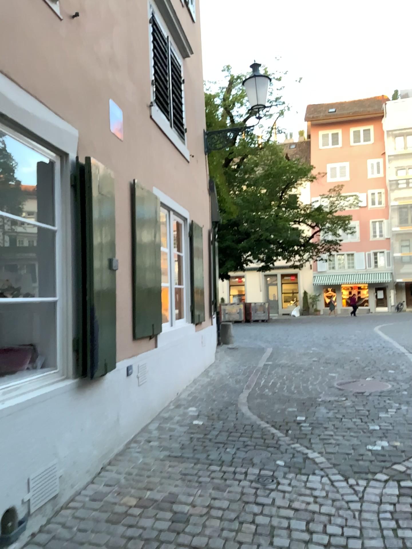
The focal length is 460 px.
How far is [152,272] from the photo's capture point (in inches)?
181

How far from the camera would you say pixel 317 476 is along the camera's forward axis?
3.15m

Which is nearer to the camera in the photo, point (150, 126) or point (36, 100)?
point (36, 100)

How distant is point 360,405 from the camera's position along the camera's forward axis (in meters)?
4.78

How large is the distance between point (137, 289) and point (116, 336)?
2.51ft

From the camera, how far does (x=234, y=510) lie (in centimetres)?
269

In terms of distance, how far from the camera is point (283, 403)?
4.93m

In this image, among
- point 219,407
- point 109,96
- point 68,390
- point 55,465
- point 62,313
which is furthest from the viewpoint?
point 219,407

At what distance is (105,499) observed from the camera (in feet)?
9.24

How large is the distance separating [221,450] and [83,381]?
50.0 inches

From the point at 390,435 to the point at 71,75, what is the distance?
12.4 feet

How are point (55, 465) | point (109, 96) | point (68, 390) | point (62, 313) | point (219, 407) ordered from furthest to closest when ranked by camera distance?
point (219, 407), point (109, 96), point (62, 313), point (68, 390), point (55, 465)

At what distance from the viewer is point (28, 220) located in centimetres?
314

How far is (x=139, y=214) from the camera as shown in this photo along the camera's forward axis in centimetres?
433

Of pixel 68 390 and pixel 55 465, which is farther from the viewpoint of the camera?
pixel 68 390

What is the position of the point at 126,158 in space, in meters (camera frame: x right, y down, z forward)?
(-0.71, -1.00, 4.14)

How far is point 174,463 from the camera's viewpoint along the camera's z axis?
11.0 ft

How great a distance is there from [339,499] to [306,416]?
1.67m

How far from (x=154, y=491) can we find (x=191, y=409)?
175 cm

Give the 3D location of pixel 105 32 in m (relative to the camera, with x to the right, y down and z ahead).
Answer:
(-0.83, -1.96, 3.79)

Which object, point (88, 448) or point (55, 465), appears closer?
point (55, 465)

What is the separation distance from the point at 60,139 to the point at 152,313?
2082 millimetres

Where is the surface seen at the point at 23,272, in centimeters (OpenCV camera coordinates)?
(-125, 3, 315)
